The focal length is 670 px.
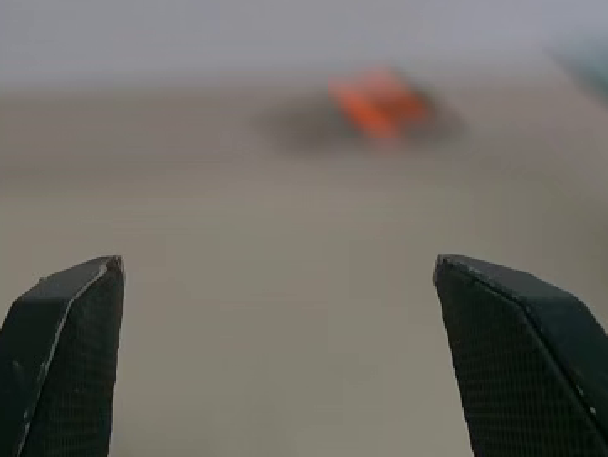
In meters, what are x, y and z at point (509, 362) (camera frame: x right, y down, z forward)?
(0.024, 0.016, 0.081)

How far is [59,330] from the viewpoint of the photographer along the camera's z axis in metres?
0.07

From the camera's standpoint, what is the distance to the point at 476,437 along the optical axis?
93mm

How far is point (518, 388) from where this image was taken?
0.259 ft

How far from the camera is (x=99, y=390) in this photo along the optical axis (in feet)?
0.27

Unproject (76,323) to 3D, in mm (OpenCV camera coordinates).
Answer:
(-26, 11, 74)

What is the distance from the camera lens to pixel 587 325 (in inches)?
3.01

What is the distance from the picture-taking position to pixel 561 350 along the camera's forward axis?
7.3 cm

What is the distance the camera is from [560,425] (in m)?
0.07

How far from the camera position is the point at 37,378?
0.06 meters

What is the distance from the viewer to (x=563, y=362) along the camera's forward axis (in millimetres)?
71
